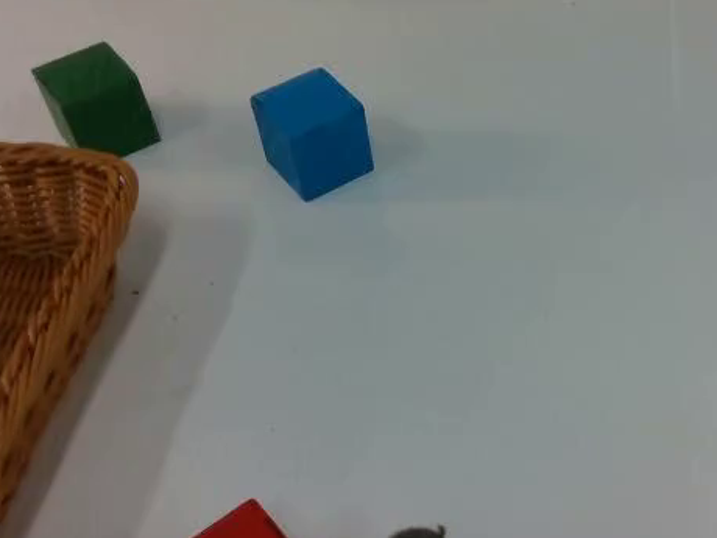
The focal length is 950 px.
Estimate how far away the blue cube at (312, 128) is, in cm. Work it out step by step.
True size ≈ 6.6 cm
Edges: (291, 80), (338, 185)
Size in pixels = √((338 - 291)² + (185 - 80)²) = 115 px
Distance = focal length × true size / size in pixels = 950 × 6.6 / 115 = 54.5 cm
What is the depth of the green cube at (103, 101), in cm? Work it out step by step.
True size ≈ 5.3 cm
Edges: (55, 122), (139, 86)
Size in pixels = √((139 - 55)² + (122 - 86)²) = 91 px
Distance = focal length × true size / size in pixels = 950 × 5.3 / 91 = 55.3 cm
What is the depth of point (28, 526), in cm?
43.8
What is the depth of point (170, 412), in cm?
47.7
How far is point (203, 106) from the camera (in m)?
0.636
